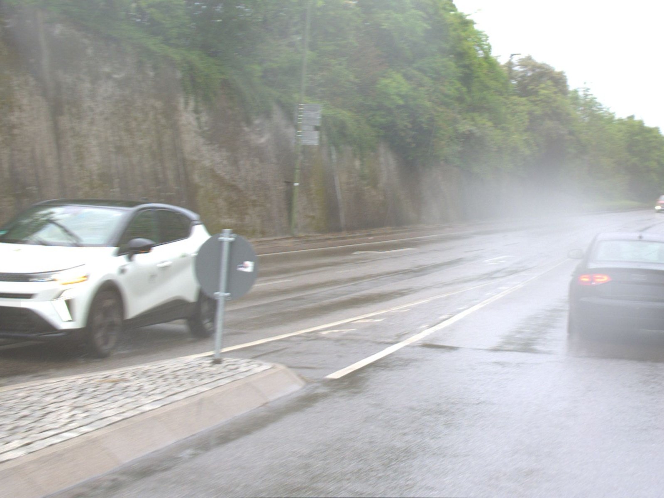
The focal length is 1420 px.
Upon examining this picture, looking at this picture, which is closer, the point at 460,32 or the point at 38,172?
the point at 38,172

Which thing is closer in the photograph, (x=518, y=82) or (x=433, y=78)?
(x=433, y=78)

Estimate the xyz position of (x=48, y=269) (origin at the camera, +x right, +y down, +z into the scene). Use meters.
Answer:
(-2.75, 0.19, 13.79)

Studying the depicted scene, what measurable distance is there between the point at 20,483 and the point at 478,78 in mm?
51486

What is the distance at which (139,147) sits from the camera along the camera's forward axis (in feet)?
102

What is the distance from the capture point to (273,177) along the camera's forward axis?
38.7m

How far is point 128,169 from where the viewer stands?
1195 inches

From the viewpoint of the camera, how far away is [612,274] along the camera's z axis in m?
17.4

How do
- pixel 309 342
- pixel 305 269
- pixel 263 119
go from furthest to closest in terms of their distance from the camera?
1. pixel 263 119
2. pixel 305 269
3. pixel 309 342

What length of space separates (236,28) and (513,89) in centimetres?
4210

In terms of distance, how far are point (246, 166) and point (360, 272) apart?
30.9ft

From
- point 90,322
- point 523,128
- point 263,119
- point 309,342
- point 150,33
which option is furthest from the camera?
point 523,128

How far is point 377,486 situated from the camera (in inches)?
320

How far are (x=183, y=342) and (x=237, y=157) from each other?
21.1 m

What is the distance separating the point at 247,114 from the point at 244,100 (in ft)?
1.19

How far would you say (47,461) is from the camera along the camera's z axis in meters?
7.71

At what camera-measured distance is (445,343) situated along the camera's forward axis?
16.1 m

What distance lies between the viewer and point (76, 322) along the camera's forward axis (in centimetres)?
1374

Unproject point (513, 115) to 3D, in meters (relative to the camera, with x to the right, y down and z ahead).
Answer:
(8.85, -6.48, 69.27)

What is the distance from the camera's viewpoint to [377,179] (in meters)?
48.0

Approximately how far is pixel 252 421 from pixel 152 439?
152cm

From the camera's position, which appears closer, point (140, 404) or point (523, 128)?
point (140, 404)

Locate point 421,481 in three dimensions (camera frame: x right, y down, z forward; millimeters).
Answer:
(537, 1383, 8516)
